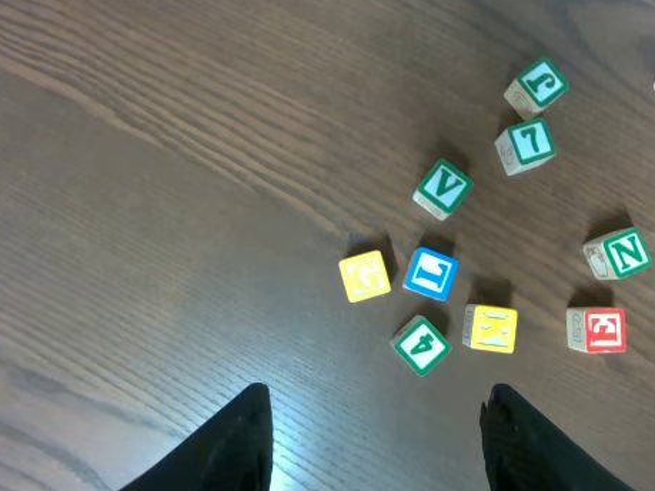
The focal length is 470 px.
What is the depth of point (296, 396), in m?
0.34
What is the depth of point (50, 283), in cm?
34.4
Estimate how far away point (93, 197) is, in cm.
35.1
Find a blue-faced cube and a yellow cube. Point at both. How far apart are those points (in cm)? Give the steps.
Blue-faced cube: pixel (433, 267), depth ≈ 32.3 cm
Yellow cube: pixel (363, 269), depth ≈ 32.2 cm
Gap across the image ≈ 4.9 cm
Depth gap = 32.3 - 32.2 = 0.1 cm
Distance = √(gap across the image² + depth gap²) = √(4.9² + 0.1²) = 4.9 cm
